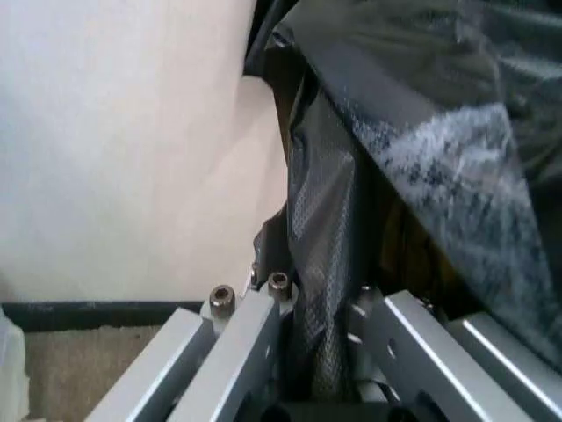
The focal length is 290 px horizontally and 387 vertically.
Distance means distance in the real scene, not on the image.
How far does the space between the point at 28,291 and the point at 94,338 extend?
11.6 centimetres

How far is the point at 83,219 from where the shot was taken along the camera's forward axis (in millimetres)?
406

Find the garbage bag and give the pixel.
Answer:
(421, 132)

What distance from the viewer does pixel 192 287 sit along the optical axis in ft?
1.763

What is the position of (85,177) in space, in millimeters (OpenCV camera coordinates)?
(-258, -35, 375)

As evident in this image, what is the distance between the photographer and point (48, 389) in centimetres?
44.1

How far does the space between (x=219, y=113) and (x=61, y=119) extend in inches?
7.19

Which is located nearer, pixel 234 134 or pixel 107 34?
pixel 107 34

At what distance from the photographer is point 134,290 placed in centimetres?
50.5

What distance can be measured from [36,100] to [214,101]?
0.643 ft

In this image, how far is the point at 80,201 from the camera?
0.391 meters

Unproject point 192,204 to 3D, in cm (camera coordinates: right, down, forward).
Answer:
(-13.4, -0.9, 43.9)

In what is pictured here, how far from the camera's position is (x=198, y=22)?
311mm

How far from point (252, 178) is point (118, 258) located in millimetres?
240

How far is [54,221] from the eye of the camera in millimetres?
396

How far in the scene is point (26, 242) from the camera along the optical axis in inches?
15.82

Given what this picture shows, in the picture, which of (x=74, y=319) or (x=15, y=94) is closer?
(x=15, y=94)

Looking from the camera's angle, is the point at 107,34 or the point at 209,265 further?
the point at 209,265
